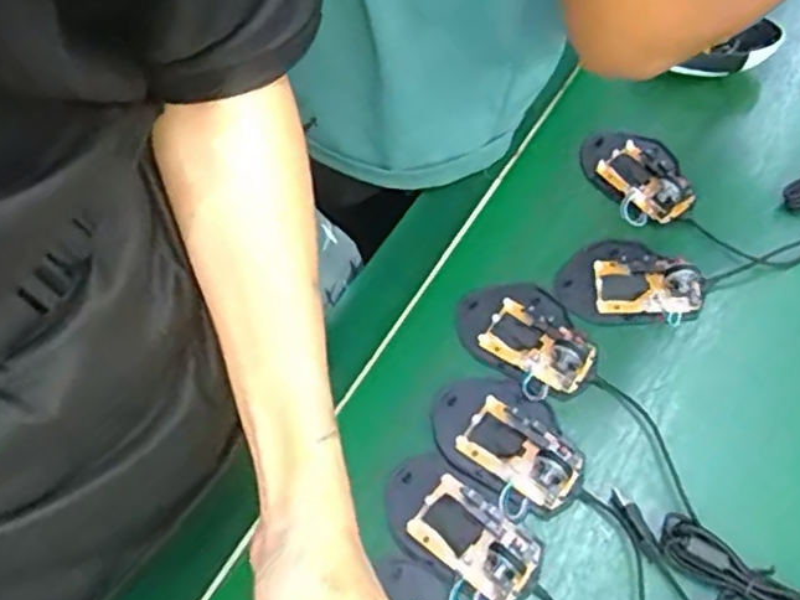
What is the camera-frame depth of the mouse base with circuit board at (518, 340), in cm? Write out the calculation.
Edges: (459, 303), (594, 370)
Actual size parallel to the image plane ≈ 11.2 cm
Size in pixels = √((594 − 459)² + (370 − 303)²) = 151 px
Focal length ≈ 750 px
Depth = focal length × actual size ÷ size in pixels = 750 × 11.2 ÷ 151 = 55.6 cm
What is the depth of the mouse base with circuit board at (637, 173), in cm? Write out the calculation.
Edges: (601, 133), (679, 219)
Actual size parallel to the image plane ≈ 10.0 cm
Size in pixels = √((679 − 601)² + (219 − 133)²) = 116 px
Depth = focal length × actual size ÷ size in pixels = 750 × 10.0 ÷ 116 = 64.7 cm
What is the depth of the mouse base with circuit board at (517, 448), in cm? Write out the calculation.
Edges: (436, 400), (580, 485)
Actual size parallel to the image plane ≈ 11.4 cm
Size in pixels = √((580 − 436)² + (485 − 400)²) = 167 px
Depth = focal length × actual size ÷ size in pixels = 750 × 11.4 ÷ 167 = 51.2 cm
